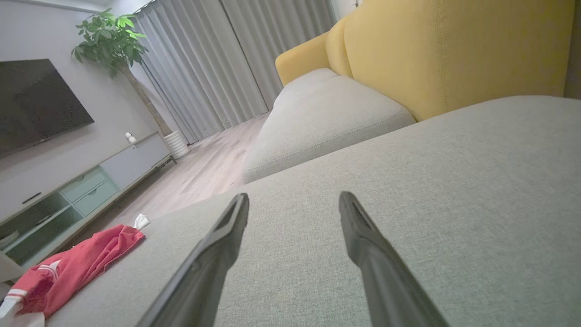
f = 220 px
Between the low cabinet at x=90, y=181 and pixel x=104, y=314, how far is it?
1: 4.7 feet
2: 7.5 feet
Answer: 2
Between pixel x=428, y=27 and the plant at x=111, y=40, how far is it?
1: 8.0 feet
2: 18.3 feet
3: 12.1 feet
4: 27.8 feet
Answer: 3
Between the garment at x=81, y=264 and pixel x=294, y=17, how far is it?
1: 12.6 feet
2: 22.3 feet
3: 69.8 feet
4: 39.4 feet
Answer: 1
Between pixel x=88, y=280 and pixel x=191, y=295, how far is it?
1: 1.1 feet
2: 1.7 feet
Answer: 2
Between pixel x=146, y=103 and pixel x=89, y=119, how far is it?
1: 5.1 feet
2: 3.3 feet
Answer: 2
